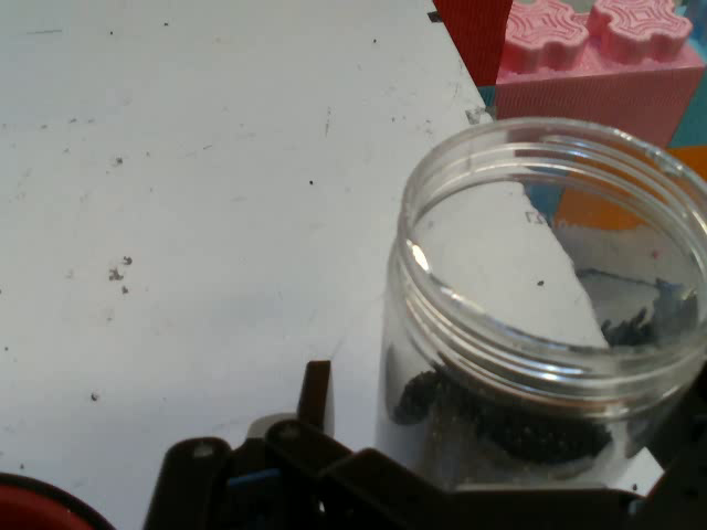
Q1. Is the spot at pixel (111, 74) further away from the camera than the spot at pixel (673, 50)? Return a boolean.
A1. False

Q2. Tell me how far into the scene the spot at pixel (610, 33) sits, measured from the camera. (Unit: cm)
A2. Looks like 89.5 centimeters.

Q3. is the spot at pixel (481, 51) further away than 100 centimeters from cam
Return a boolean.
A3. False

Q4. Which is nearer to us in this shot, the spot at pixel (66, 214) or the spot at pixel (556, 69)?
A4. Going with the spot at pixel (66, 214).

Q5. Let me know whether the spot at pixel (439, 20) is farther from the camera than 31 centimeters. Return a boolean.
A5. True

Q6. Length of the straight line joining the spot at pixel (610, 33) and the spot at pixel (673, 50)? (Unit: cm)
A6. That's roughly 8.7 centimeters.

